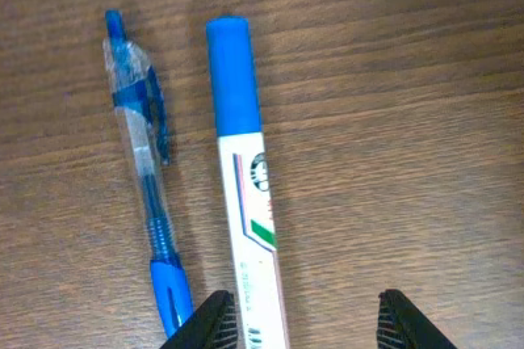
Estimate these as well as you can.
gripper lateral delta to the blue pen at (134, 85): left 6 centimetres
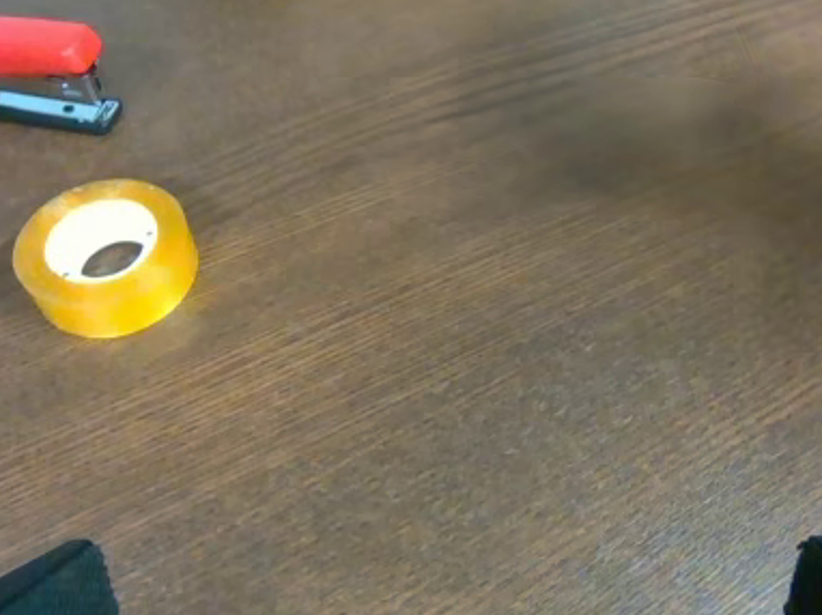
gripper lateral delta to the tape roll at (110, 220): left 12 centimetres
